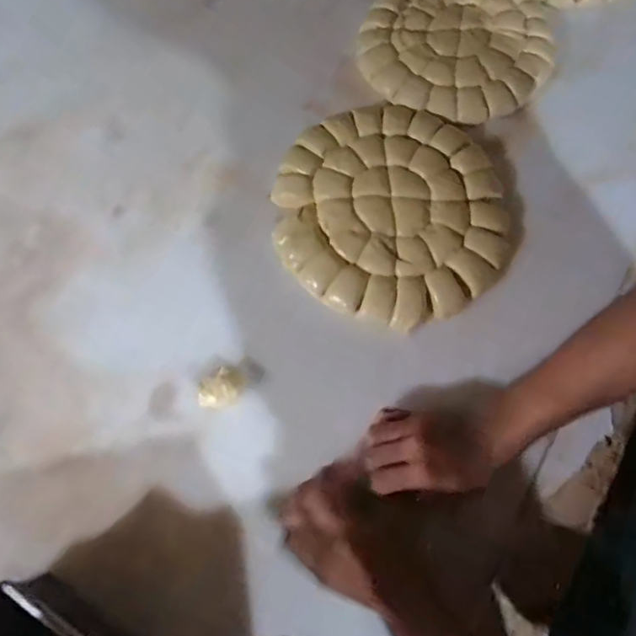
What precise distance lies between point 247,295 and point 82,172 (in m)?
0.276

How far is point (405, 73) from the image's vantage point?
64.7 cm

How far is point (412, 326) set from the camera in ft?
1.872

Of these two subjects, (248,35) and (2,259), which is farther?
(248,35)

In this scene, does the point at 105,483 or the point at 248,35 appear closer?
the point at 105,483

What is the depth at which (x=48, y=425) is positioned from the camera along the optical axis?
0.588m

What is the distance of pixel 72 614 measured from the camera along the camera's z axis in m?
0.519

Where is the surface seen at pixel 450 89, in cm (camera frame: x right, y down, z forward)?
(17.5, -30.1, 63.7)

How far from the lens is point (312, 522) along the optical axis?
488mm

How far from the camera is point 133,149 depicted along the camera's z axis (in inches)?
25.96

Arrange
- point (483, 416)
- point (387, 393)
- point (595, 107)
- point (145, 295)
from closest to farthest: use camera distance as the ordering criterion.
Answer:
point (483, 416) < point (387, 393) < point (145, 295) < point (595, 107)

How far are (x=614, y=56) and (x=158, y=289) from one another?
720 millimetres

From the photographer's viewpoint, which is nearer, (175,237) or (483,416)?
(483,416)

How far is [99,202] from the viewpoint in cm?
64.8

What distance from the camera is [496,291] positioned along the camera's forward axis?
0.564m

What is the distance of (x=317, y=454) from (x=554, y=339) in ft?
0.907

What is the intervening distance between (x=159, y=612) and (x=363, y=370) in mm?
275

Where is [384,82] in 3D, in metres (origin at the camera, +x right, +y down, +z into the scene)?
(0.090, -0.317, 0.656)

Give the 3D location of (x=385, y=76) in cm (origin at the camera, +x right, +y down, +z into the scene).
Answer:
(9.2, -32.7, 65.8)

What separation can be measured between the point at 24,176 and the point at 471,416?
0.609 metres

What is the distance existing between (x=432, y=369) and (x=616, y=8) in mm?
623

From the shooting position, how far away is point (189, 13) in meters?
0.717

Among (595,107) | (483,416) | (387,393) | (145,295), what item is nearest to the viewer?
(483,416)
